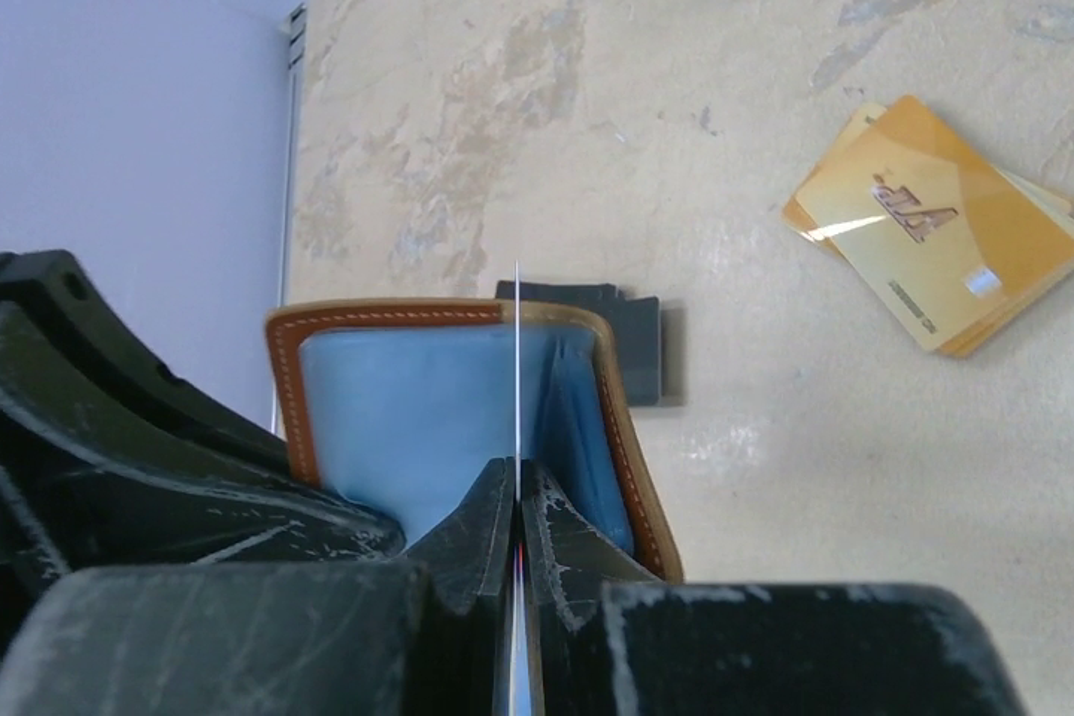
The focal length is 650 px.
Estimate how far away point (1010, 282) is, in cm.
21.5
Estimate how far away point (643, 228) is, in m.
0.34
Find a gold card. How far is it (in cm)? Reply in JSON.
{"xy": [944, 237], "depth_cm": 23.0}
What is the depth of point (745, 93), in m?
0.31
